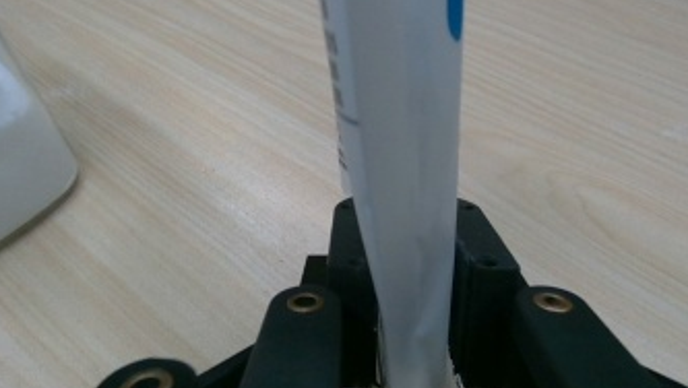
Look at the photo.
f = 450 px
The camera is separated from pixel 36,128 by 16.0 centimetres.
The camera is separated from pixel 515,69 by 24.8 centimetres.
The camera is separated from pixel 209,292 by 15.6 centimetres.
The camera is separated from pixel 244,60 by 24.2 centimetres.
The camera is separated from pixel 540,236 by 17.5 centimetres.
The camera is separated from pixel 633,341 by 14.9 centimetres.
